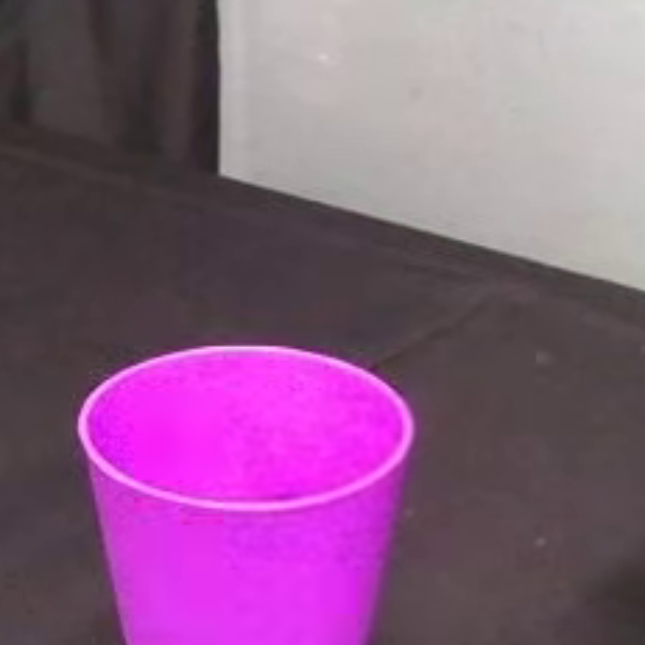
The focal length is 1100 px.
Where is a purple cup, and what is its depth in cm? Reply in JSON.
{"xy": [244, 464], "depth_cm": 25.0}
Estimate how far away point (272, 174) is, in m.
0.989
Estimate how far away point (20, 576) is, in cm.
29.9
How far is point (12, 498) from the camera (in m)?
0.334
